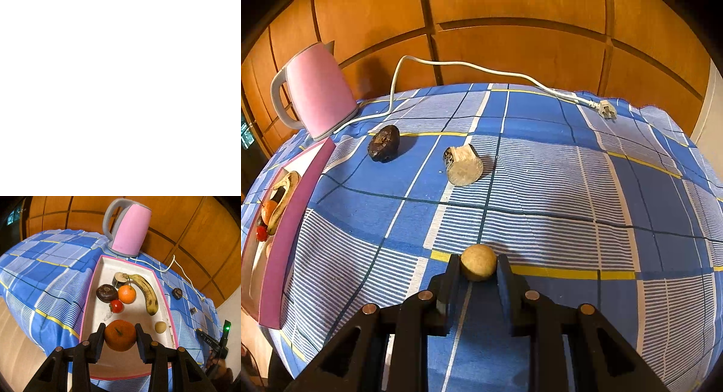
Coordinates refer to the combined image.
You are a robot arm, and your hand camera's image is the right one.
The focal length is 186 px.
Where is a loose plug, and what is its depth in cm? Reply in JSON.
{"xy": [606, 109], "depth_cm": 22.6}
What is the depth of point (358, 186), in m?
0.18
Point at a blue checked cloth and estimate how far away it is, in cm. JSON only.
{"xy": [542, 181], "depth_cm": 16.2}
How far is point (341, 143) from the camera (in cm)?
22.2
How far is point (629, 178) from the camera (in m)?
0.15
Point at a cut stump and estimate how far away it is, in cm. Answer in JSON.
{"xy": [464, 169], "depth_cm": 15.2}
